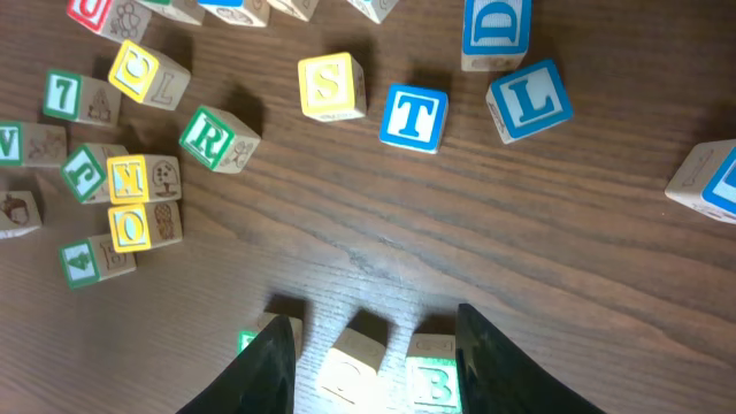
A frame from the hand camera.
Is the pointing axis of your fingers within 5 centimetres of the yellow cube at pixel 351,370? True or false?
false

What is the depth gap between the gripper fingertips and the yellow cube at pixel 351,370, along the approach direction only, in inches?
Still 3.2 inches.

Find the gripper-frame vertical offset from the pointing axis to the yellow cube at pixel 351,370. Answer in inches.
Move 4.0 inches down.

